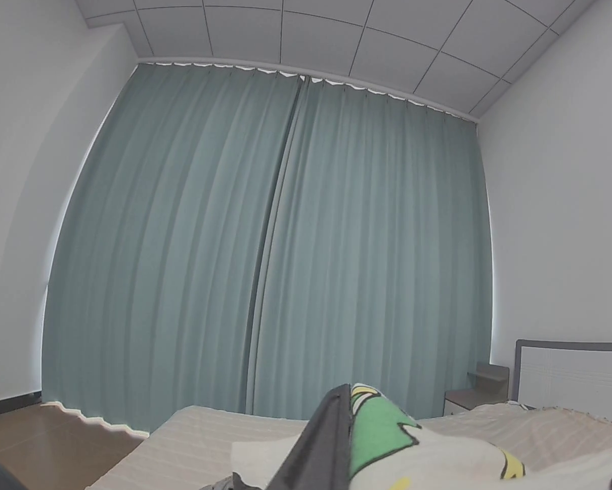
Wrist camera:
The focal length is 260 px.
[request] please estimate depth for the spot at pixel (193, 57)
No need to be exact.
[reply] 2.05 meters
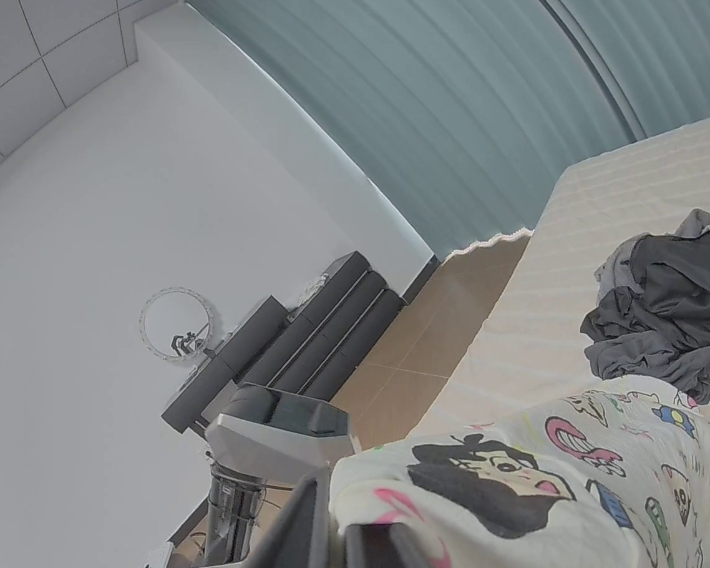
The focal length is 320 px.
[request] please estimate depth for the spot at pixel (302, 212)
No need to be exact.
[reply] 2.35 meters
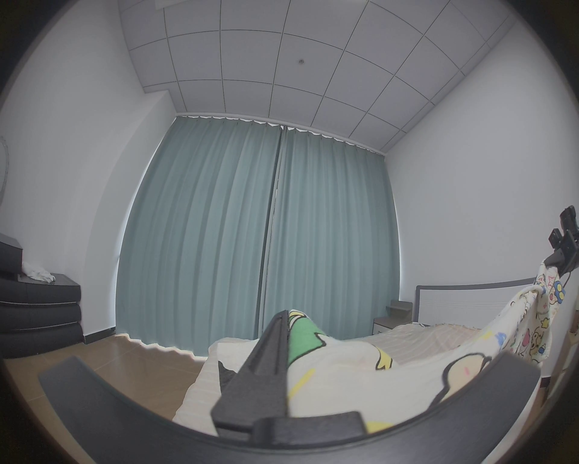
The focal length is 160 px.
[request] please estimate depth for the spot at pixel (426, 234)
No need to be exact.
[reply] 1.45 meters
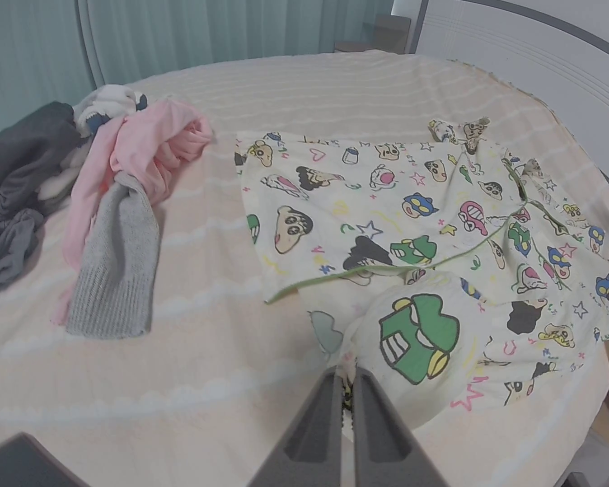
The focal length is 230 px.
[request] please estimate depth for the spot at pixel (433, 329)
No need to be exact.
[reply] 0.09 meters
